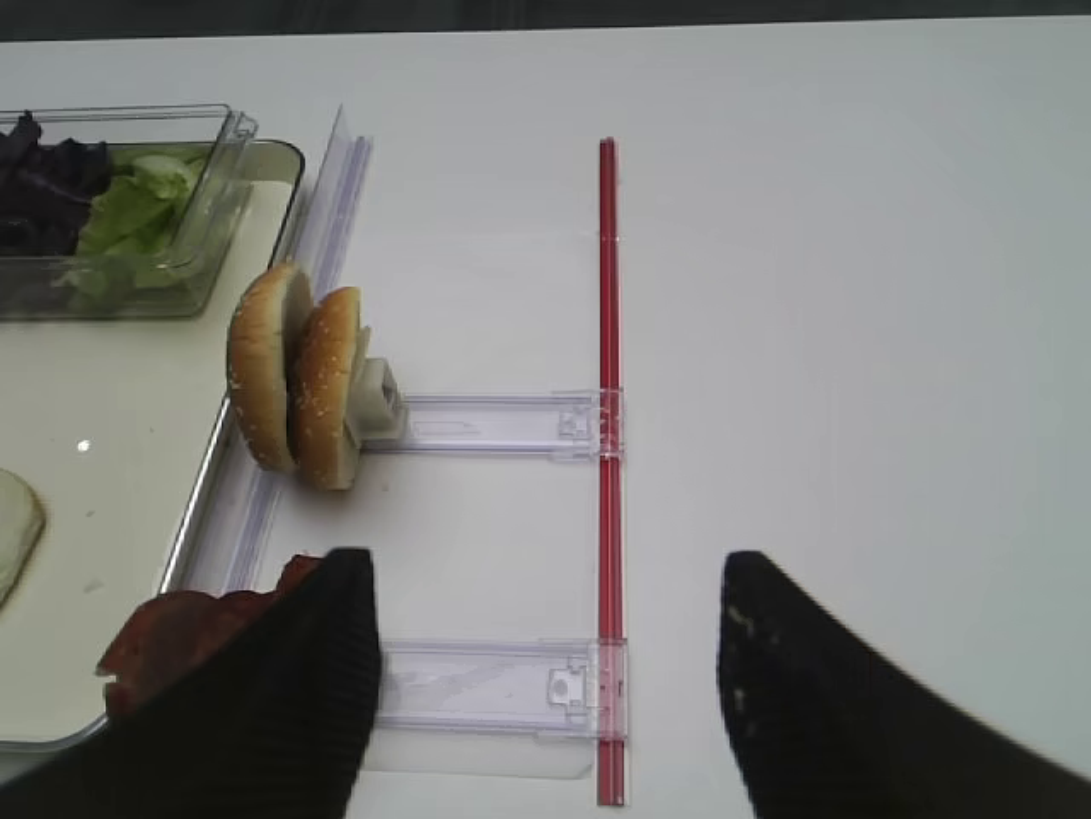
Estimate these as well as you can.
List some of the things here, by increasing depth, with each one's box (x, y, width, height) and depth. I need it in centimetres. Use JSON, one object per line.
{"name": "brown meat piece", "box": [97, 556, 223, 162], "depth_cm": 29.7}
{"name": "red rod", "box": [597, 138, 29, 669], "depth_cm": 32.0}
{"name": "bread slice", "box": [227, 263, 87, 208], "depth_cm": 33.9}
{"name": "bread slice", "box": [292, 287, 76, 203], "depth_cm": 34.8}
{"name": "bread slice", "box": [0, 469, 46, 135], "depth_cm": 37.9}
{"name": "white tray", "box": [0, 142, 302, 609], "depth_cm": 42.6}
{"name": "clear plastic container", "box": [0, 104, 257, 217], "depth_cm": 44.4}
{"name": "green lettuce", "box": [65, 147, 141, 158], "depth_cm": 46.9}
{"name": "dark purple lettuce", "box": [0, 113, 111, 143], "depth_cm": 49.5}

